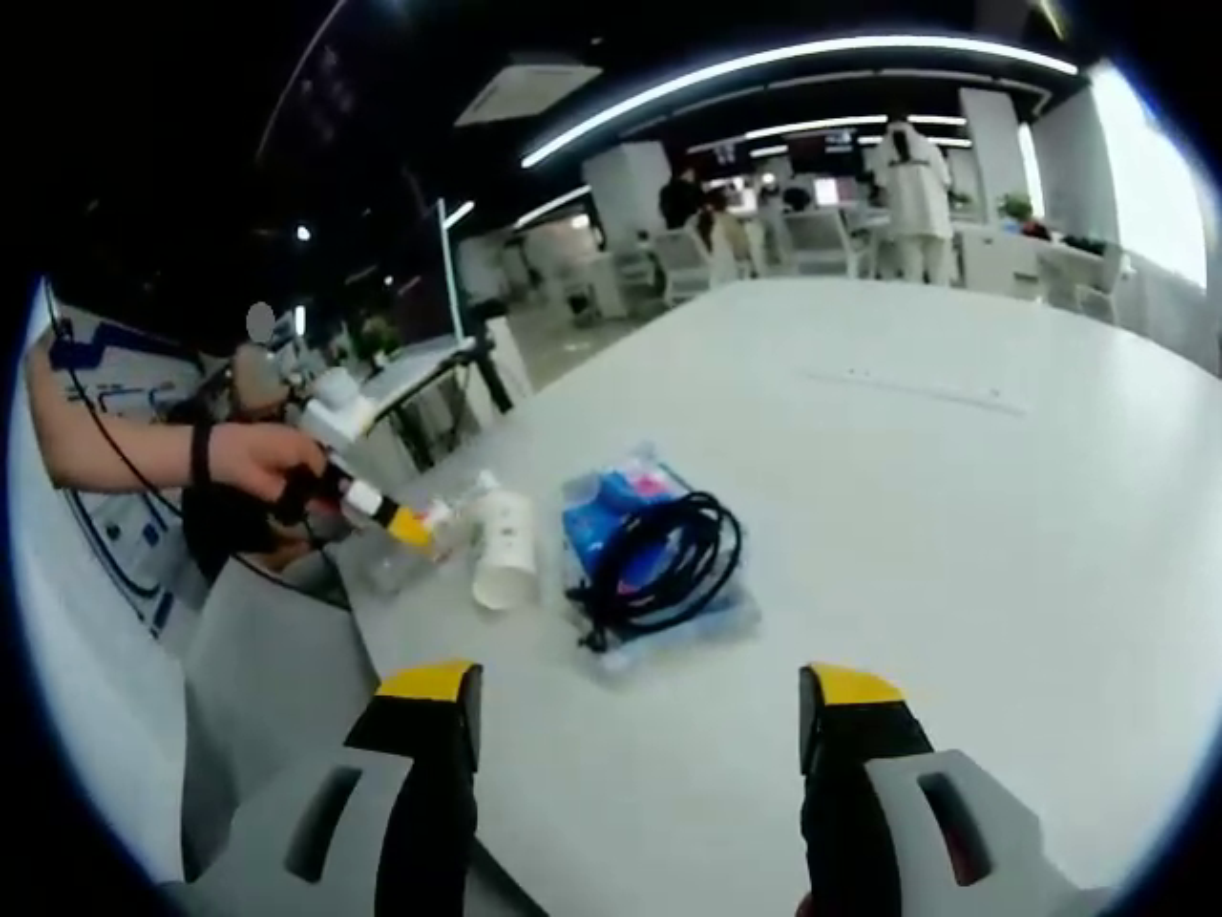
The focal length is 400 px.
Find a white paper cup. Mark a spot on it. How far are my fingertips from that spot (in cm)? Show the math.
Where the fingertips would meet: pixel (662, 639), depth: about 12.8 cm
White paper cup: pixel (506, 577), depth: about 29.0 cm
Ahead = object depth - fingertip depth = 29.0 - 12.8 = 16.2 cm
Right of the fingertips: about -10.3 cm
Down from the fingertips: about 2.3 cm
Distance = sqrt(ahead^2 + right^2 + down^2) = sqrt(16.2^2 + (-10.3)^2 + 2.3^2) = 19.3 cm
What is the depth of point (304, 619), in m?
0.289
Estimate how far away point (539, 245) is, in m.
4.267
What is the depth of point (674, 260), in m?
2.482
